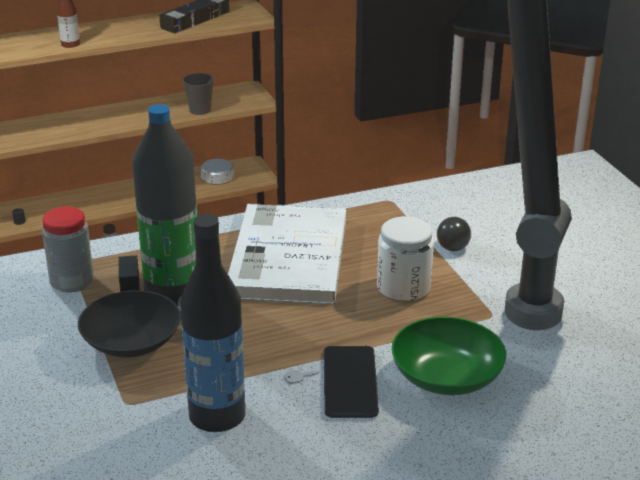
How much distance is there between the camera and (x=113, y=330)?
1.688 metres

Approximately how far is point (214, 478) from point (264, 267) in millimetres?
443

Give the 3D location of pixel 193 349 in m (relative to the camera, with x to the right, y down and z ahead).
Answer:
(-0.159, 0.137, 1.444)

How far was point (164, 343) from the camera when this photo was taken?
1.626 m

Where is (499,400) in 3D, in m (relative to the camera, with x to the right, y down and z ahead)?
(0.244, 0.218, 1.564)

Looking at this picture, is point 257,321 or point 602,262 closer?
point 257,321

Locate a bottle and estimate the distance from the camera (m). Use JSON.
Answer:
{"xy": [212, 336], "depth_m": 1.425}

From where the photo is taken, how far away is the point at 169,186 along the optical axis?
163.4cm

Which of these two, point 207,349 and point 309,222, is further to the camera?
point 309,222

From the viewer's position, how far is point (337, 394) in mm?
1561

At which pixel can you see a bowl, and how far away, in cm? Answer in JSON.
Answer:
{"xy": [129, 323], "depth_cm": 170.3}

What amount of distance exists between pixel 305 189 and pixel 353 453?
1993 millimetres

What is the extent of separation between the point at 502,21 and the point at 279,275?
179.2 cm

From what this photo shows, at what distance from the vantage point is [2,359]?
1.637 metres

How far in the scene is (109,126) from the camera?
9.056ft

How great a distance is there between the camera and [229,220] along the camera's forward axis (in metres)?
1.962

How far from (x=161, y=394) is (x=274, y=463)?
208mm

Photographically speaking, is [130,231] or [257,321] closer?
[257,321]

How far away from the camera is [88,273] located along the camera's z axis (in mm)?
1776
